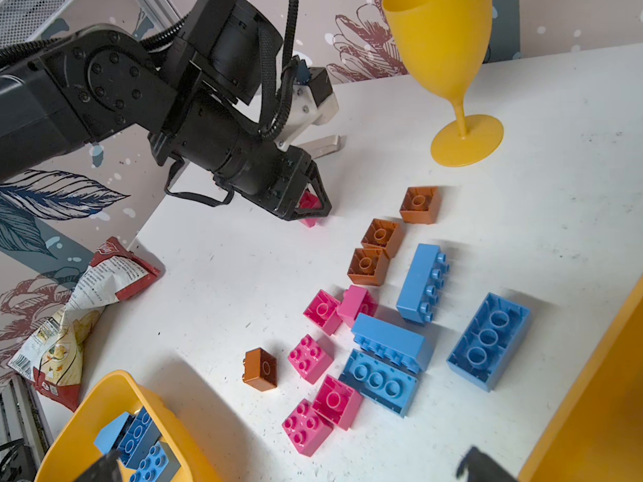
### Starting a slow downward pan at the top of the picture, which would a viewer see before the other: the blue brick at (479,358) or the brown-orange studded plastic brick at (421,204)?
the brown-orange studded plastic brick

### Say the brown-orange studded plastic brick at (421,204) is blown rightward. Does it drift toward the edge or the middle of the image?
the edge

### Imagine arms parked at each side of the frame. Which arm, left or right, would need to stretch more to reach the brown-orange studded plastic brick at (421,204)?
left

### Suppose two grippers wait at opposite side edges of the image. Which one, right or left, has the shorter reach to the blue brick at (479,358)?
right

